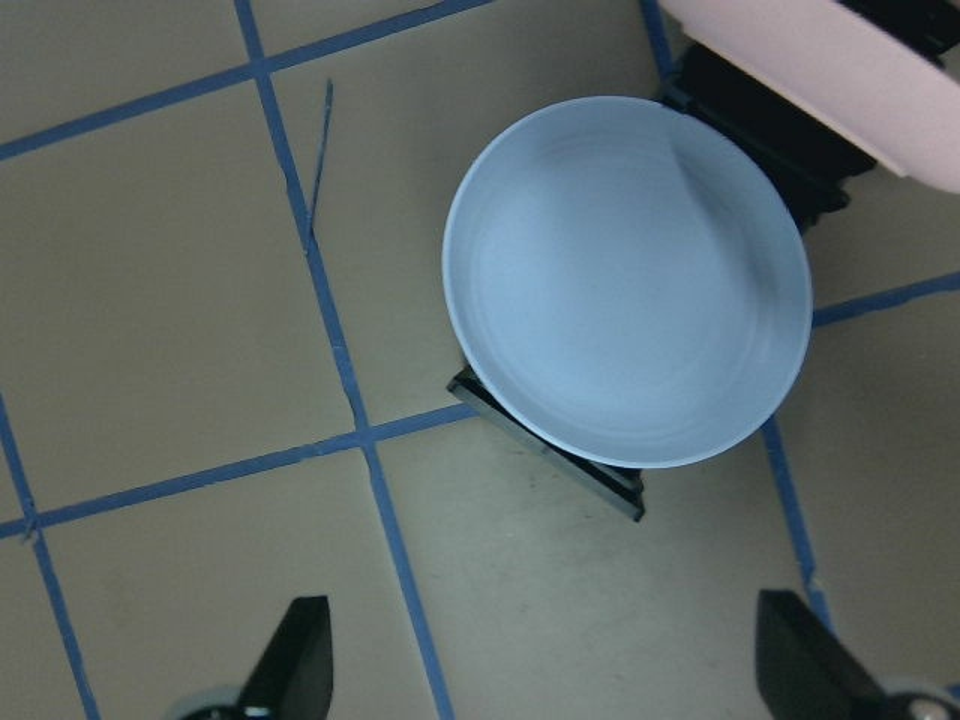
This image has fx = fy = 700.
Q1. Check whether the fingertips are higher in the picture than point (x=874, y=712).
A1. Yes.

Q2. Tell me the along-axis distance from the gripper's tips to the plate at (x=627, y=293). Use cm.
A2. Roughly 25.5 cm.

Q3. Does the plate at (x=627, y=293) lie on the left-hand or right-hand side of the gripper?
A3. Pretty sure it's right.

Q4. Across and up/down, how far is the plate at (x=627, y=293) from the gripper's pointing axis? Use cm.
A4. The gripper should go 6.9 cm right and 7.0 cm up.

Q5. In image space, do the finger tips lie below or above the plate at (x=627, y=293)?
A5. The finger tips appear below the plate at (x=627, y=293) in the frame.

